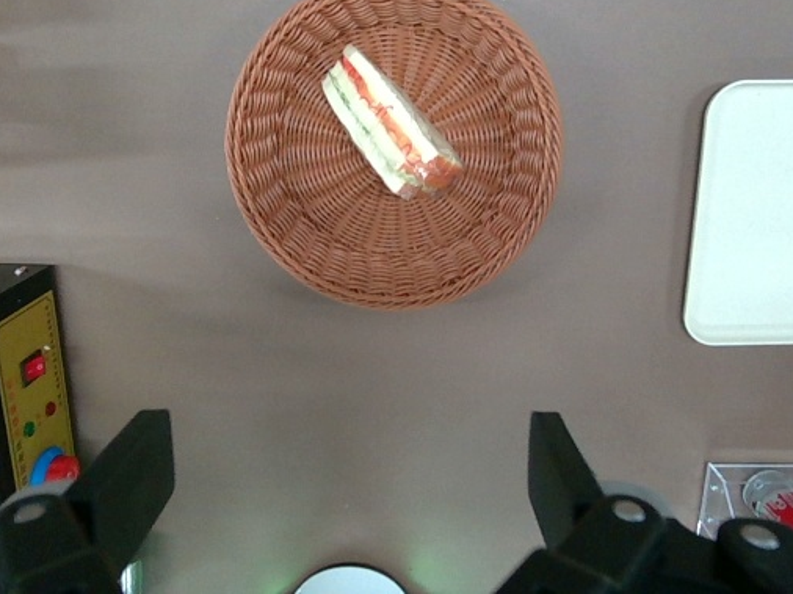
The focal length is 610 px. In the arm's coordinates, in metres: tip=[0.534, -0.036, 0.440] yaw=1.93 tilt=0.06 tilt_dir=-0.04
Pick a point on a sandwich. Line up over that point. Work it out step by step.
Sandwich: at (391, 121)
Going straight down, the gripper lands at: (396, 179)
Offset right in the image: about -0.001 m
Offset up in the image: about 0.061 m
Image right, in the arm's axes = (cos(yaw), sin(yaw)) = (cos(1.93), sin(1.93)) = (-0.352, 0.936)
Image up, in the arm's axes = (-sin(yaw), cos(yaw)) = (-0.936, -0.352)
Move = offset right * image right + offset up * image up = -0.001 * (-0.352, 0.936) + 0.061 * (-0.936, -0.352) = (-0.057, -0.022) m
New position = tip + move = (0.534, -0.036) + (-0.057, -0.022) = (0.477, -0.058) m
Distance to move = sqrt((-0.057)^2 + (-0.022)^2) = 0.061 m
Lined up already (within 0.02 m)? 0.061 >= 0.02, so no
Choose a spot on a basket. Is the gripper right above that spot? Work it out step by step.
Basket: at (287, 218)
Going straight down, the gripper lands at: (396, 179)
Offset right in the image: about -0.103 m
Offset up in the image: about -0.033 m
Image right, in the arm's axes = (cos(yaw), sin(yaw)) = (cos(1.93), sin(1.93)) = (-0.352, 0.936)
Image up, in the arm's axes = (-sin(yaw), cos(yaw)) = (-0.936, -0.352)
Move = offset right * image right + offset up * image up = -0.103 * (-0.352, 0.936) + (-0.033) * (-0.936, -0.352) = (0.067, -0.085) m
New position = tip + move = (0.534, -0.036) + (0.067, -0.085) = (0.601, -0.121) m
Distance to move = sqrt(0.067^2 + (-0.085)^2) = 0.108 m
Lined up (within 0.02 m)? 0.108 >= 0.02, so no
